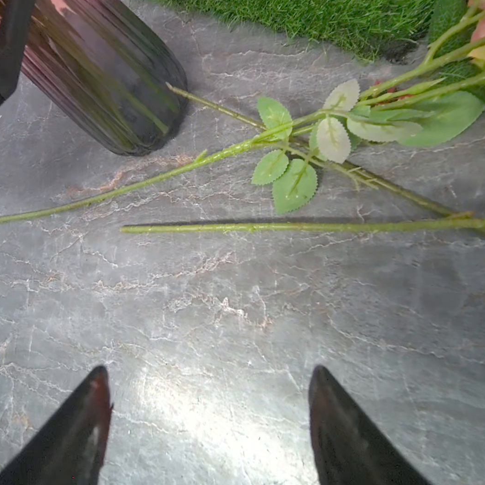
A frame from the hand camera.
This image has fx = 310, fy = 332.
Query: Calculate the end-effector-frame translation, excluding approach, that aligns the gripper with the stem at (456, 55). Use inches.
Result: right by 5.5, up by 3.3
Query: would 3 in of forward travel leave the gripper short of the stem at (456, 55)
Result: Yes
